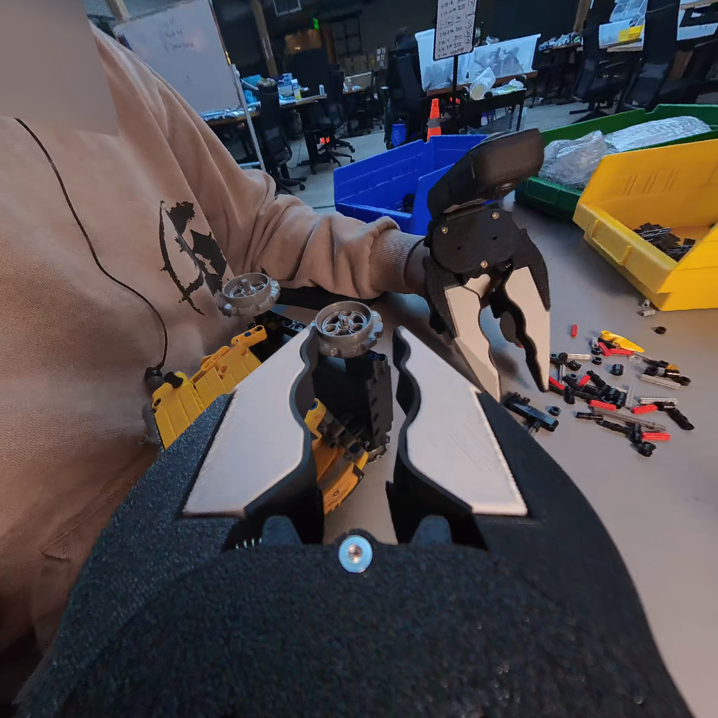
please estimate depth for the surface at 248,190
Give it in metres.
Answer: ~0.367 m
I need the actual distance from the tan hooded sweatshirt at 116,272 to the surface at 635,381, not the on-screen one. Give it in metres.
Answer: ~0.439 m
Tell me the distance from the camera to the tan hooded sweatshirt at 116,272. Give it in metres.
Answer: ~0.247 m
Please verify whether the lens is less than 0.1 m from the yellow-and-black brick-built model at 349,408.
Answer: No
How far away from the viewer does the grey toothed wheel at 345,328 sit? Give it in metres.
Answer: ~0.141 m
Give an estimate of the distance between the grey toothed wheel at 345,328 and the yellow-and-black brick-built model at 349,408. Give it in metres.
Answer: ~0.056 m
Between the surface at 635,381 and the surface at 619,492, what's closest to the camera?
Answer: The surface at 619,492
